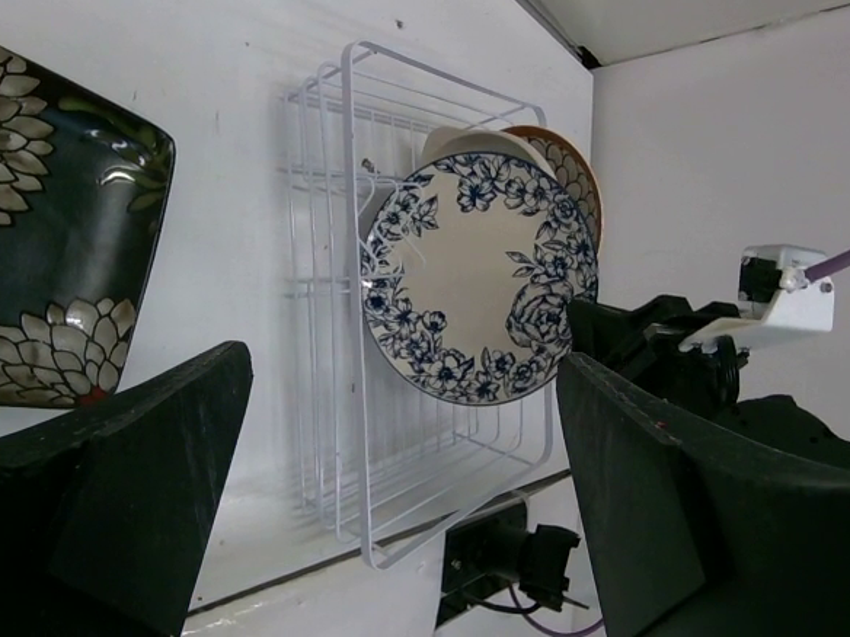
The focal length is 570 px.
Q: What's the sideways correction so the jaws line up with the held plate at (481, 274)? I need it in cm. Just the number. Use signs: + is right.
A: 5.5
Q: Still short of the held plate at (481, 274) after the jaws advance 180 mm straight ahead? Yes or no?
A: yes
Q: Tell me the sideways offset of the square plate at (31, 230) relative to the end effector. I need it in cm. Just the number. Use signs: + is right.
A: -22.9
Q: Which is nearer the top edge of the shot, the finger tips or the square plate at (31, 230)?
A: the square plate at (31, 230)
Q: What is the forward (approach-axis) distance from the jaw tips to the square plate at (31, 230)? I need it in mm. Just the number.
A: 159
